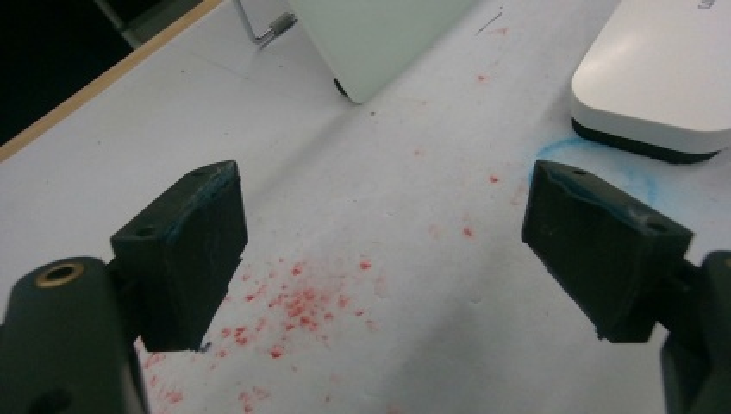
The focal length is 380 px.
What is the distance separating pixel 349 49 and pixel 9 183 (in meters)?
0.299

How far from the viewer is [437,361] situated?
0.438 feet

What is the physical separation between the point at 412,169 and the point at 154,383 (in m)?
0.151

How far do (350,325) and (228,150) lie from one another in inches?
5.77

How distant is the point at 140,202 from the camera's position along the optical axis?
23.5 cm

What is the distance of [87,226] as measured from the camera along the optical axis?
237 mm

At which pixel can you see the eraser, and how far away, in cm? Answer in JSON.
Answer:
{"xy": [664, 78], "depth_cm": 14.5}

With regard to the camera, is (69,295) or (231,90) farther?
(231,90)

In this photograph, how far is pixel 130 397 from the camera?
4.5cm

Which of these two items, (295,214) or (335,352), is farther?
(295,214)

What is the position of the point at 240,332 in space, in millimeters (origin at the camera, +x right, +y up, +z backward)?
(-55, -54, -162)

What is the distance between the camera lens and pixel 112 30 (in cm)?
137.1

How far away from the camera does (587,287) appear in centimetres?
8.2

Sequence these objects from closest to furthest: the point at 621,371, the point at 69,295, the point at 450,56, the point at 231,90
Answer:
the point at 69,295
the point at 621,371
the point at 450,56
the point at 231,90

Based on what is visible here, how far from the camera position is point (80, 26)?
4.329 feet

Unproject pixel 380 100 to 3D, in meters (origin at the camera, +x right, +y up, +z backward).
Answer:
(0.009, 0.064, -0.223)

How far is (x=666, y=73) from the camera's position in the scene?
5.74 inches

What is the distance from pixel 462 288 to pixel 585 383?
4.9 centimetres
